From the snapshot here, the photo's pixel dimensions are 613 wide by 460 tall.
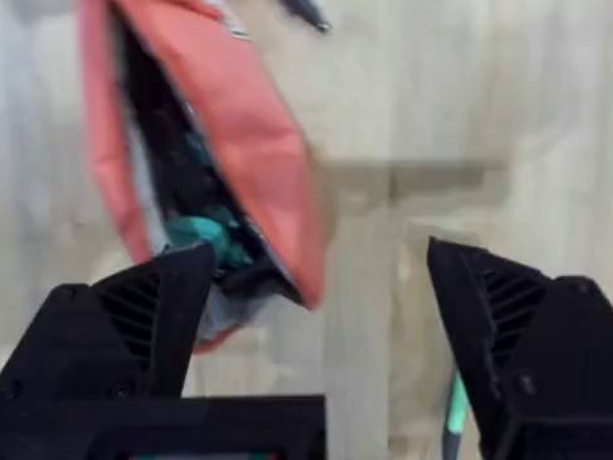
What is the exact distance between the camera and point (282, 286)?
0.290 metres

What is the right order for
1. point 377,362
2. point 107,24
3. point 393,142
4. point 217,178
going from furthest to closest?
1. point 377,362
2. point 393,142
3. point 217,178
4. point 107,24

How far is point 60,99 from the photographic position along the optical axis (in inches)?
11.87

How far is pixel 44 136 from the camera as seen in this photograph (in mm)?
306

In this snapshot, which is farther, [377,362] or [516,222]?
[377,362]

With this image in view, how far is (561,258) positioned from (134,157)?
27.4cm

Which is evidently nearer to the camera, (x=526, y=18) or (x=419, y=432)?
(x=526, y=18)

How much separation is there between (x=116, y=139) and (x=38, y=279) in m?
0.157

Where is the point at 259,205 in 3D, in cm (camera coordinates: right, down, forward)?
(-2.3, -1.2, 22.8)

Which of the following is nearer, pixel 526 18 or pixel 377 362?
pixel 526 18

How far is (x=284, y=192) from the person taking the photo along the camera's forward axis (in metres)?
0.238

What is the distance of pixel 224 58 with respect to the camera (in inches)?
9.02

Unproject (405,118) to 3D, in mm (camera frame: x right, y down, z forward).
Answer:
(63, -72, 297)

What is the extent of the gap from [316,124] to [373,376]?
0.179 meters

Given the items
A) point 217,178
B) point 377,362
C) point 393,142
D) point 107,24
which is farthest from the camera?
point 377,362

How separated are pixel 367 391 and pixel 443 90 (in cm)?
21.2

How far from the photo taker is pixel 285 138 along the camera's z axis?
242 millimetres

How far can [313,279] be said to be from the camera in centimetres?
24.1

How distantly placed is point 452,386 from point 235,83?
248 mm

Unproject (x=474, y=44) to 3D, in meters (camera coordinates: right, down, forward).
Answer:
(0.105, -0.116, 0.287)

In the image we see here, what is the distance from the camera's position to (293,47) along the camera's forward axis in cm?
29.1

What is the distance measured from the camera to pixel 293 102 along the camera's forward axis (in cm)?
29.7

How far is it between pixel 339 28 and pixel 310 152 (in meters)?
0.078
